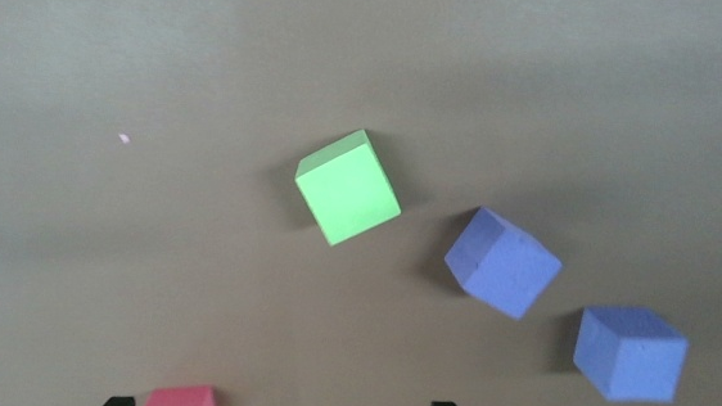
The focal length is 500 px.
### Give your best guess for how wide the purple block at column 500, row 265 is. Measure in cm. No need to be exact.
I'd put it at 8 cm.

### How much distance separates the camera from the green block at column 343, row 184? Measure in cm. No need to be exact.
Maybe 37 cm.

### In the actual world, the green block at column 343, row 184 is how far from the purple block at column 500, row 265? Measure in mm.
Looks like 141 mm.

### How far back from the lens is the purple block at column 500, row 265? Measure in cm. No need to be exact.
Approximately 39 cm.

